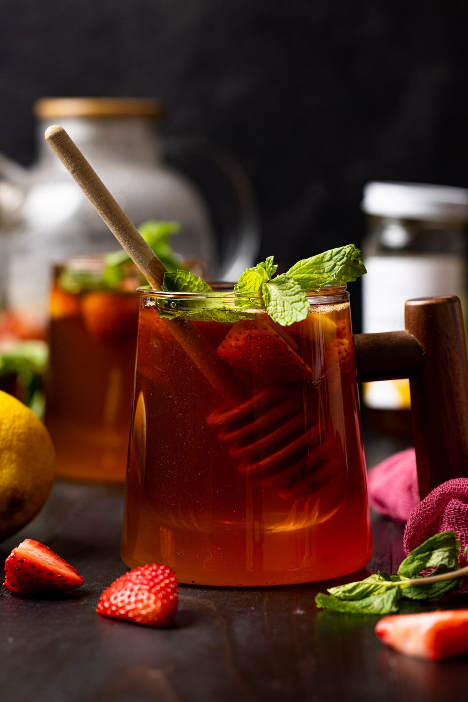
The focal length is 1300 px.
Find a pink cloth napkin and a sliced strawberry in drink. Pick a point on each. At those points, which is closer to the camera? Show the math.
Pink cloth napkin: at (394, 486), depth: about 53.2 cm
Sliced strawberry in drink: at (262, 352), depth: about 43.5 cm
Depths: 43.5 < 53.2
Closer: sliced strawberry in drink
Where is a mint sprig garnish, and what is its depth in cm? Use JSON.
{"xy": [268, 287], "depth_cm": 43.4}
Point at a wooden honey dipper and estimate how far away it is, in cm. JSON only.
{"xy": [241, 408], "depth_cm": 43.8}
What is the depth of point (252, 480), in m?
0.438
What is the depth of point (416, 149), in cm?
85.4
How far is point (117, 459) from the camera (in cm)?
61.9
